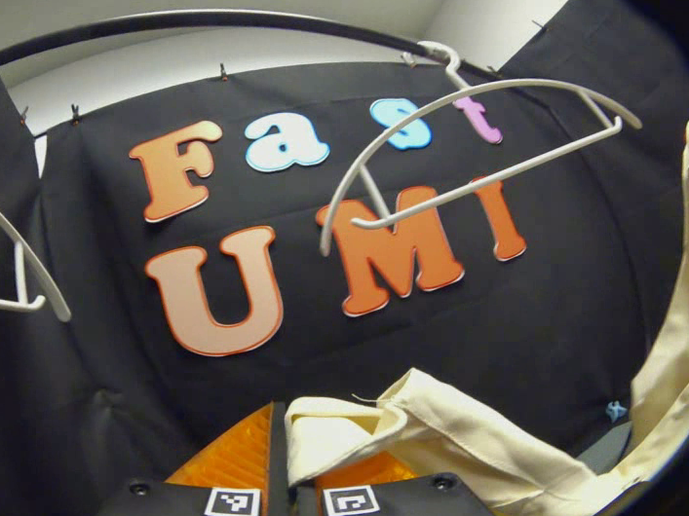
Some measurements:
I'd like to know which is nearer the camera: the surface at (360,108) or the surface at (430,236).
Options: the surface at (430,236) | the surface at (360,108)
the surface at (430,236)
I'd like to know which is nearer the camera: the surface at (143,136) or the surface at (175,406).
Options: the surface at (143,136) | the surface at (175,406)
the surface at (175,406)
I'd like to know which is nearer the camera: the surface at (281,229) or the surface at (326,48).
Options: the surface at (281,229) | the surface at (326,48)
the surface at (281,229)
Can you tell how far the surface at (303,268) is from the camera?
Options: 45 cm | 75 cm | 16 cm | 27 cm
75 cm
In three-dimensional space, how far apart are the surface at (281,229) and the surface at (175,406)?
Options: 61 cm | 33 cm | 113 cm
61 cm
